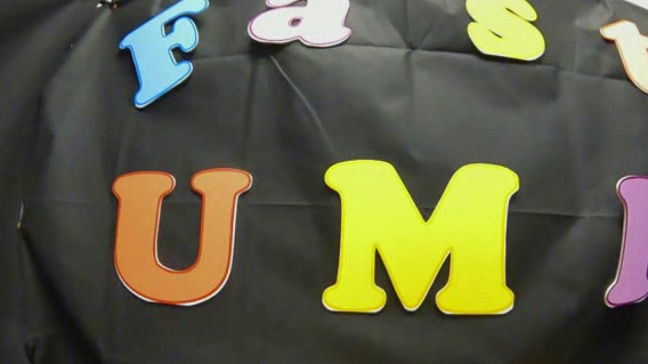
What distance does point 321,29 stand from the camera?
0.808 m

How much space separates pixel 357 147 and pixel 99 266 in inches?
24.42

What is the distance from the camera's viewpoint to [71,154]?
2.446 feet

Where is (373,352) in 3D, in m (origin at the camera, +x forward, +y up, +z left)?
(0.605, -0.355, -0.092)

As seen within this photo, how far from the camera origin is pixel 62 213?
2.302 feet

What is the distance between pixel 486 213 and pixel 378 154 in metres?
0.244

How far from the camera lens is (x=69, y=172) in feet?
2.399

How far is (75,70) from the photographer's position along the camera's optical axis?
844mm

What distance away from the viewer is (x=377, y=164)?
0.694 meters

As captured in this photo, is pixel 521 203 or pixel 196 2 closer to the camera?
pixel 521 203

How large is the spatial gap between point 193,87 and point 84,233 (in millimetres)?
445

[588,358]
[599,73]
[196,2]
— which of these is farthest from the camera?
[196,2]

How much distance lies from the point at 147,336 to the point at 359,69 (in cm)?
77.8

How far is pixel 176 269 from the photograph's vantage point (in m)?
0.675

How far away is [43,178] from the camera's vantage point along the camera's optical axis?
720 mm

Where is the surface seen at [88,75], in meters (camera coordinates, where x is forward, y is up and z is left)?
(0.835, 0.378, 0.645)

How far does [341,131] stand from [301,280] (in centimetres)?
33.5

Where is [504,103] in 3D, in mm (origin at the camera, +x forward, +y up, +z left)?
(721, 214, -386)

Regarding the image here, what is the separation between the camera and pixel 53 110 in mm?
784

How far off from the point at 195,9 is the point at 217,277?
0.819 meters

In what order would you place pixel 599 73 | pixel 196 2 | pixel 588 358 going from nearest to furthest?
pixel 588 358, pixel 599 73, pixel 196 2

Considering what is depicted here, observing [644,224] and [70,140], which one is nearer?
[644,224]
